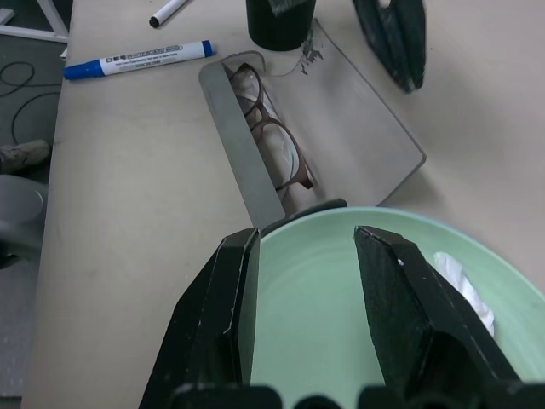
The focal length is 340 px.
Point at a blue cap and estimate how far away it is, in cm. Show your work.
Pixel: (91, 68)
Edges: (63, 72), (101, 67)
Apparent span = sqrt((101 - 63)^2 + (72 - 67)^2) = 38 px
Actual span: about 2.8 cm
Distance = focal length * actual span / apparent span = 340 * 2.8 / 38 = 25.1 cm
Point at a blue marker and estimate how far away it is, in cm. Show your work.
Pixel: (171, 54)
Edges: (63, 74), (211, 47)
Apparent span = sqrt((211 - 63)^2 + (74 - 47)^2) = 150 px
Actual span: about 11.3 cm
Distance = focal length * actual span / apparent span = 340 * 11.3 / 150 = 25.6 cm
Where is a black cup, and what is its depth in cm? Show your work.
Pixel: (283, 31)
Edges: (248, 25), (310, 25)
Apparent span = 310 - 248 = 62 px
Actual span: about 5.0 cm
Distance = focal length * actual span / apparent span = 340 * 5.0 / 62 = 27.4 cm
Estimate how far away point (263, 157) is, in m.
0.221
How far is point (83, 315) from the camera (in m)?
0.168
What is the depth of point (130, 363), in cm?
15.7
